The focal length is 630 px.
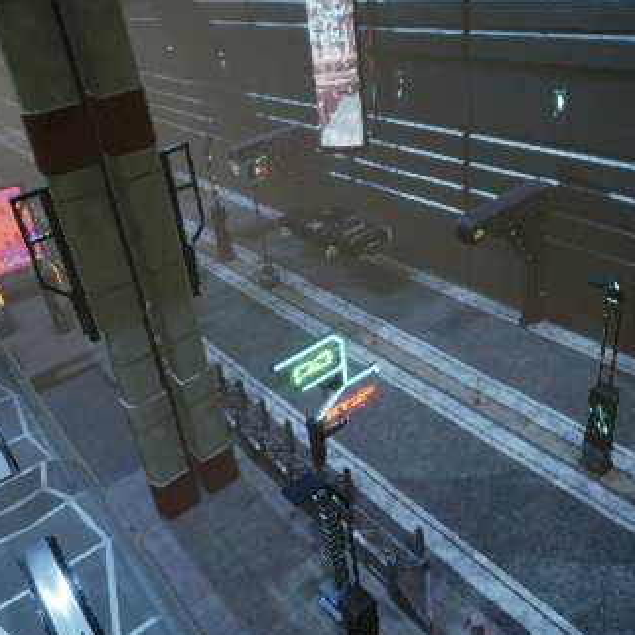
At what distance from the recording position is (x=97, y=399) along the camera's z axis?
2055 cm

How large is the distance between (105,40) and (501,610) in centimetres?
1331

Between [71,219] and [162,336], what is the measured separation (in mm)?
3702

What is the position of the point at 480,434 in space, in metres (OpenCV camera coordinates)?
(4.36, 3.09, 17.32)

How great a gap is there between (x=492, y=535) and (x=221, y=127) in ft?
82.7

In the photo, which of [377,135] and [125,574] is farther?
[377,135]

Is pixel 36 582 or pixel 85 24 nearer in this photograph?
pixel 36 582

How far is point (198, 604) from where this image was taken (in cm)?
1404

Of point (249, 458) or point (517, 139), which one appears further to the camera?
point (517, 139)

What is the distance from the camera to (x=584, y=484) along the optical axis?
15587 mm

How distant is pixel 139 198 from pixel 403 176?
13489 mm

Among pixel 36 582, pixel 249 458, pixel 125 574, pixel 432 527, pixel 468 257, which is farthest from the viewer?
pixel 468 257

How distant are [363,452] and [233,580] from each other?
188 inches

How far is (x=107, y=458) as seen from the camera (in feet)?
59.6

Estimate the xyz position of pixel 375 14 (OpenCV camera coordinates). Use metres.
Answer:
(1.97, -10.45, 21.14)

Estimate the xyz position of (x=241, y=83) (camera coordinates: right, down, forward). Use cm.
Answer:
(-372, -1142, 2992)

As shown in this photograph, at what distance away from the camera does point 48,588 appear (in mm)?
9277

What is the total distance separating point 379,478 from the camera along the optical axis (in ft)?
54.0

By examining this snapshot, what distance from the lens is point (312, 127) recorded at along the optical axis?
26.7 m

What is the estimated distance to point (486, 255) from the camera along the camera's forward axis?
22.3 m

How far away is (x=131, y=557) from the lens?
1108cm

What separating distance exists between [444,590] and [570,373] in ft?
27.1

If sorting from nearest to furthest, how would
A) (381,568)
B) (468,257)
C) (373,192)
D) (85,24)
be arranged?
(85,24) → (381,568) → (468,257) → (373,192)
